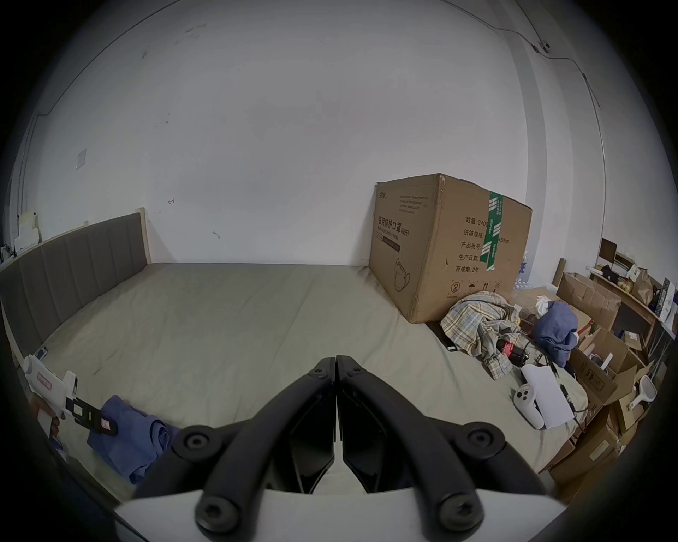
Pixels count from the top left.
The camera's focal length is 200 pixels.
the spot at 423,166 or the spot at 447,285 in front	the spot at 447,285
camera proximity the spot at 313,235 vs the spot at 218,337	the spot at 218,337
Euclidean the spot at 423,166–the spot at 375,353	1.09 m
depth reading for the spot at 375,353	0.50 m
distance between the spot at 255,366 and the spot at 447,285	0.63 m
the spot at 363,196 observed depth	1.08 m
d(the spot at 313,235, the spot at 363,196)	0.36 m
